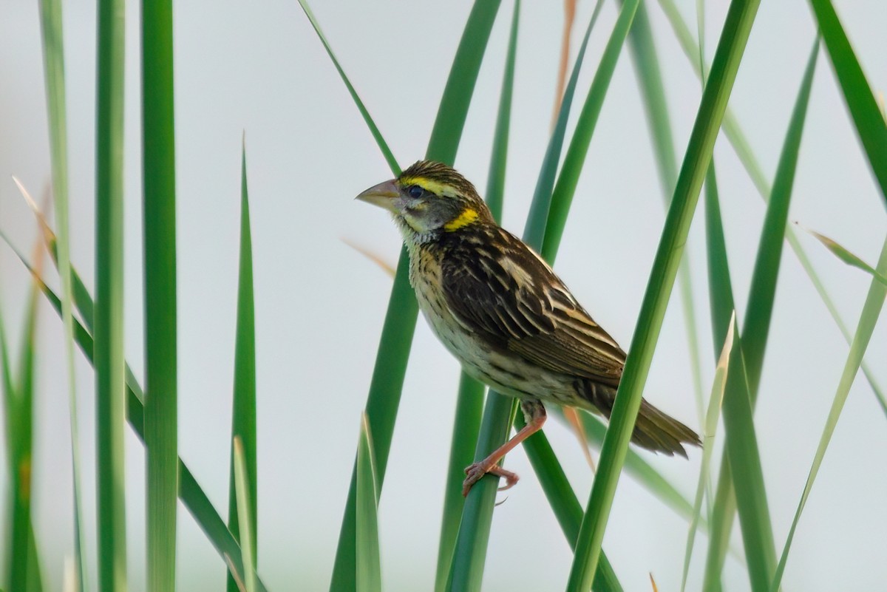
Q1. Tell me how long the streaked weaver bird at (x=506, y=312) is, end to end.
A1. Roughly 130 mm

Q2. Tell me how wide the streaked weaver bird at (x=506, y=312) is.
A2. Roughly 42 mm

